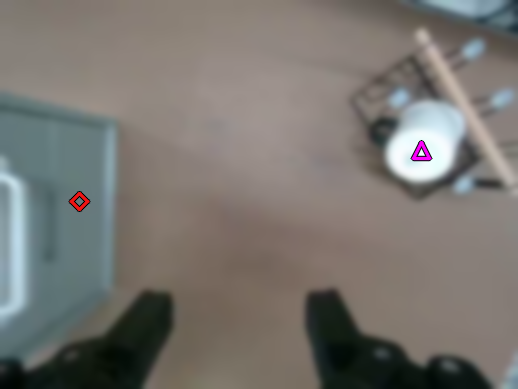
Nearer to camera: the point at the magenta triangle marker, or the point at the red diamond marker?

point at the magenta triangle marker

